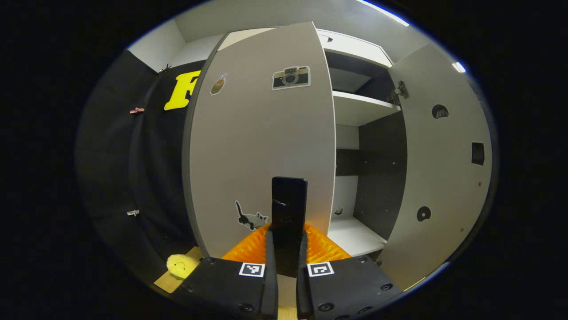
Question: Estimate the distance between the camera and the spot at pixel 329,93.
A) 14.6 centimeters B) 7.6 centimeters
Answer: A

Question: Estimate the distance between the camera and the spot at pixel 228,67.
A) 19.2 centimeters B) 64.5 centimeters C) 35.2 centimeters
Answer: A

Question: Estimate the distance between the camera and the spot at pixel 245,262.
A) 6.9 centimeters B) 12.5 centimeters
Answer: A

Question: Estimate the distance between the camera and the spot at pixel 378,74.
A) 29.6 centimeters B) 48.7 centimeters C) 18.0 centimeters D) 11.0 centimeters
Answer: A

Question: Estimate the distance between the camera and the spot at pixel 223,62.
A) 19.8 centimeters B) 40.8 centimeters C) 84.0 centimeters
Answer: A

